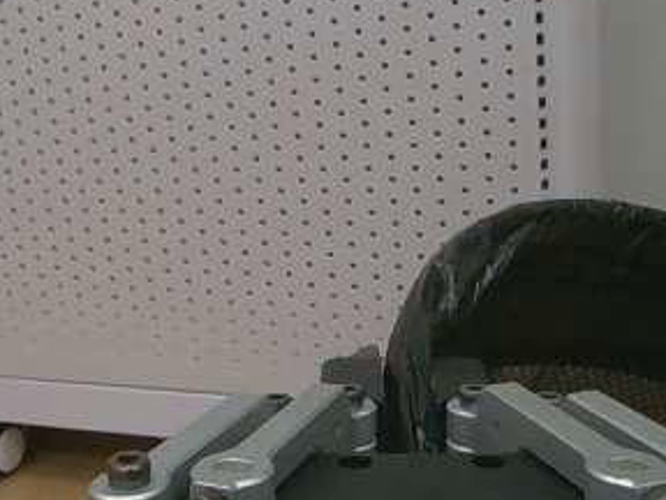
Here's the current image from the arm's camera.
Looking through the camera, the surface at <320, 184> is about 64cm away.
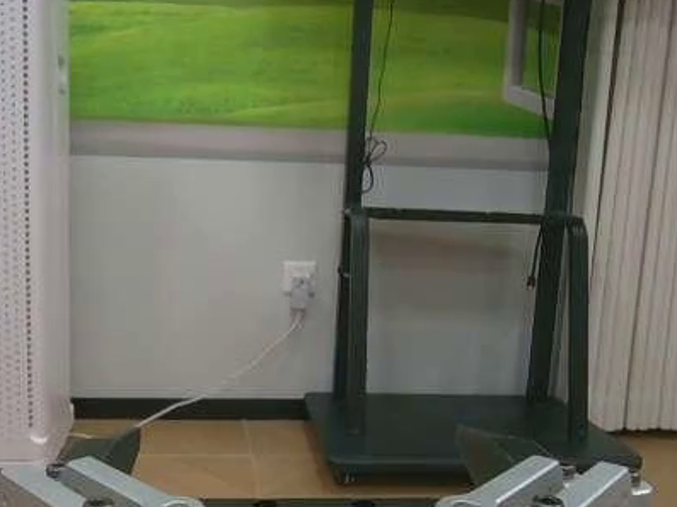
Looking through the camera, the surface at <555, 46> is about 179cm away.
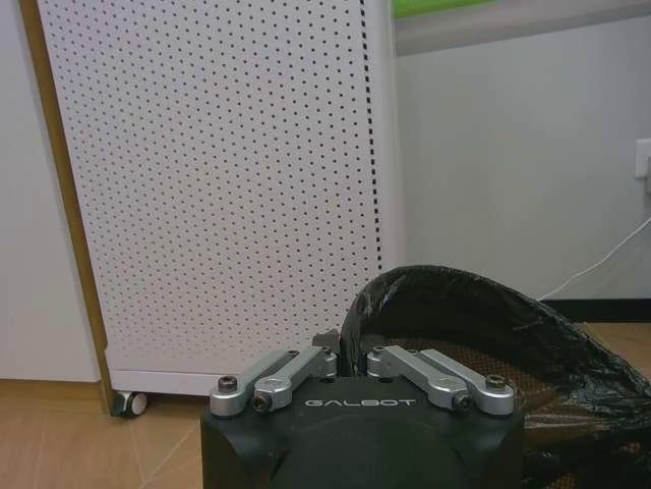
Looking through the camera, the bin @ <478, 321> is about 28cm away.
